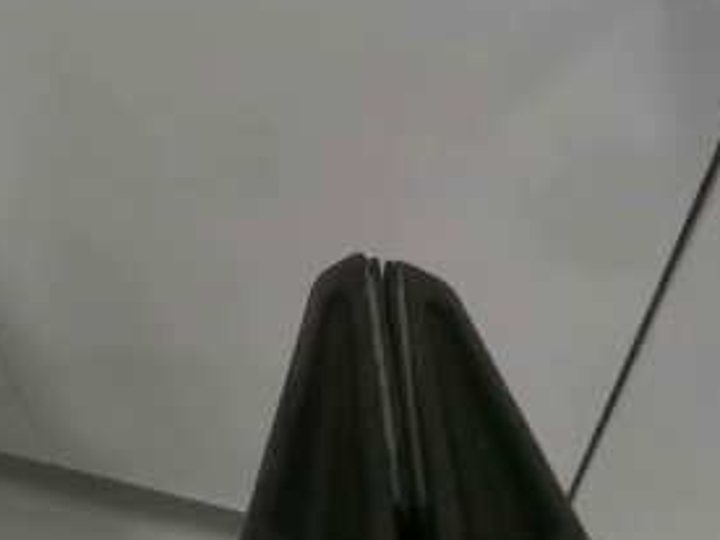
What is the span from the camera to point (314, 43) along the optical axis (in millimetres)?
343

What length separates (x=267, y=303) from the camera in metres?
0.475

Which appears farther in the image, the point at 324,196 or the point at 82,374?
the point at 82,374

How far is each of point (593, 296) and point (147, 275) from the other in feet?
0.794

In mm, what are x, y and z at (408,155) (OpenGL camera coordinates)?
(20, 49, -375)

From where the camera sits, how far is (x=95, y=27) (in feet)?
1.178

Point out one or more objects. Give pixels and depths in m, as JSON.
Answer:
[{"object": "white cabinet doors", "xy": [533, 155], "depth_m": 0.361}]

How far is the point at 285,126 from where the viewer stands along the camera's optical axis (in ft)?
1.243

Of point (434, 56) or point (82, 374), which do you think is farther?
point (82, 374)

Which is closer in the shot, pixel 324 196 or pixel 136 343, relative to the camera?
pixel 324 196

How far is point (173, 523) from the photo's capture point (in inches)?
30.24

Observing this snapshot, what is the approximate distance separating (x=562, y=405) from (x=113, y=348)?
0.931 feet

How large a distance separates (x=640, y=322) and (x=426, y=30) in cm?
18.5

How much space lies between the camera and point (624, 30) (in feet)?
1.026

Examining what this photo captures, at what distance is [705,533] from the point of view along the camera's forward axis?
546mm

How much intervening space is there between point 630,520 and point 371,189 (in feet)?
1.010

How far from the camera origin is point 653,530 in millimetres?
559

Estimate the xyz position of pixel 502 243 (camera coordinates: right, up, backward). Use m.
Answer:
(0.065, 0.012, -0.402)
